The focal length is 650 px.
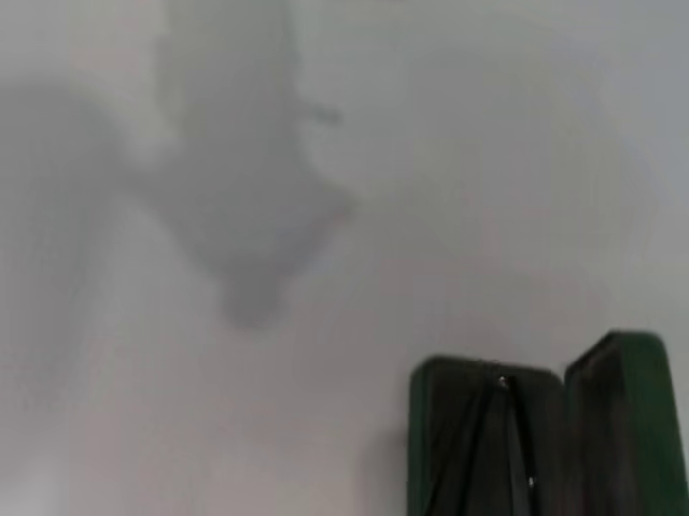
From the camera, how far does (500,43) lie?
38.5 cm

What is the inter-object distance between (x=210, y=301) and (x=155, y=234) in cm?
3.9

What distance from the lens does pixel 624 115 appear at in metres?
0.387

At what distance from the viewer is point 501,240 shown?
12.66 inches

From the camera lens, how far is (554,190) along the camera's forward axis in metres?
0.348

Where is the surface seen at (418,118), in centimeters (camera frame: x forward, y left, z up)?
(34.8, -3.5, 7.5)

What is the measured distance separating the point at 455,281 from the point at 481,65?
0.146m

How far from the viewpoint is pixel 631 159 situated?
0.371m

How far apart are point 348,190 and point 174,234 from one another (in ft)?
0.271

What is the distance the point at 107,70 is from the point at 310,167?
0.103 meters

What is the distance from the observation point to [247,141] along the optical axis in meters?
0.313

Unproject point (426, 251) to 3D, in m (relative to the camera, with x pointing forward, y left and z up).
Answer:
(0.305, -0.035, 0.004)

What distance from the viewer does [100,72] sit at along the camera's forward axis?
305mm

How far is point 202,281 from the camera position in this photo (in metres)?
0.278

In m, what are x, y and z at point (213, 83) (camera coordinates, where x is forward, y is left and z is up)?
(0.326, 0.069, 0.088)

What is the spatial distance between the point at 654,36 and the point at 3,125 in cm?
37.4

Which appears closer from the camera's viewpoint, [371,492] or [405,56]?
[371,492]

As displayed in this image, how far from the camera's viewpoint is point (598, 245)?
339 millimetres

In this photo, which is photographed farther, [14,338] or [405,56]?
[405,56]

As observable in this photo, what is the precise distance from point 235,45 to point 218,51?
0.034ft
